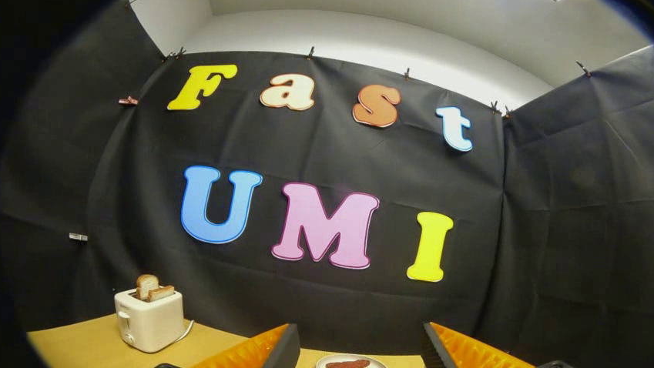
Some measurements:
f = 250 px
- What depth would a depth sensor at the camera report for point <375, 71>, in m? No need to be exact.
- Looks like 1.14 meters.
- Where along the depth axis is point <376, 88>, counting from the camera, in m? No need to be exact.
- Roughly 1.10 meters from the viewpoint.
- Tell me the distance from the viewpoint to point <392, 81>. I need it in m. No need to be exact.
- It's roughly 1.12 meters from the lens.
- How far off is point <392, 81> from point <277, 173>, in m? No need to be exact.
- ~0.74 meters
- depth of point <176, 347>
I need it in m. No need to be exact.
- The depth is 0.46 meters.
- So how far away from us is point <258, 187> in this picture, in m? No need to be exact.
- It's roughly 0.90 meters from the lens.
